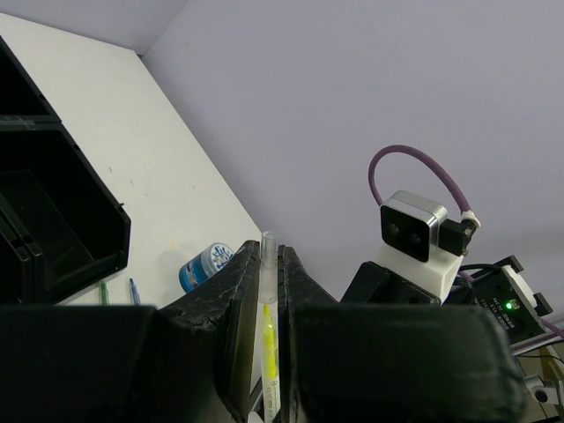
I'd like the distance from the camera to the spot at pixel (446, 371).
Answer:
1.2 inches.
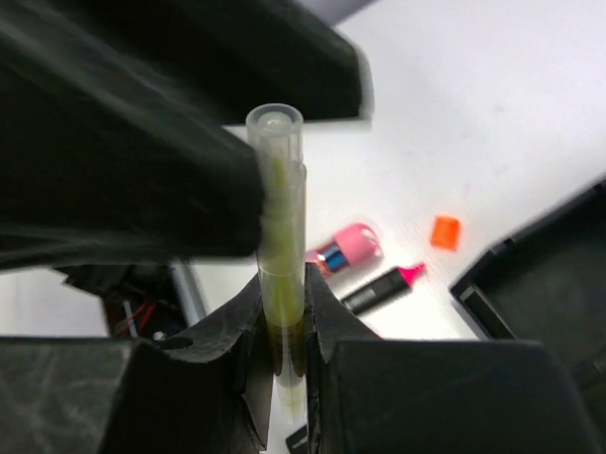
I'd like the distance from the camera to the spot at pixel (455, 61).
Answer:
21.0 inches.
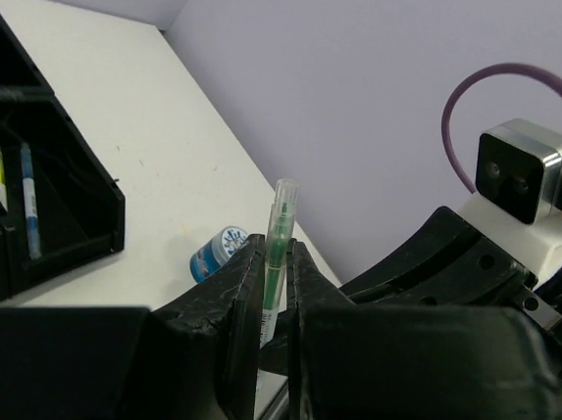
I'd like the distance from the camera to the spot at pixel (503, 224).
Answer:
7.6 inches.
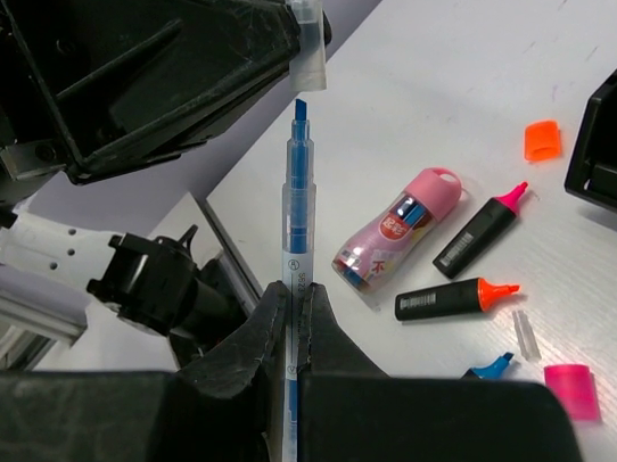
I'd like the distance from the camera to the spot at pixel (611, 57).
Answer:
14.9 inches.
